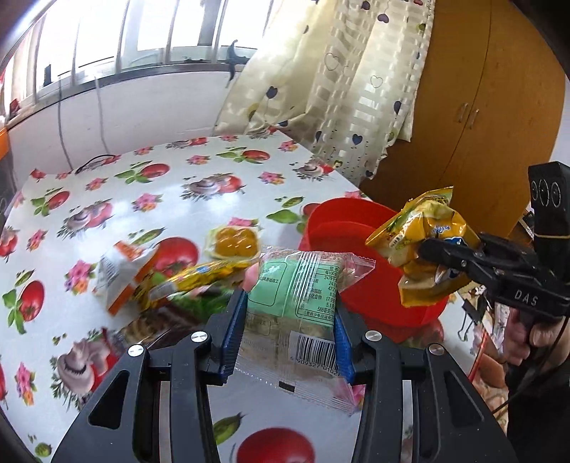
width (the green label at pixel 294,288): 0.041 m
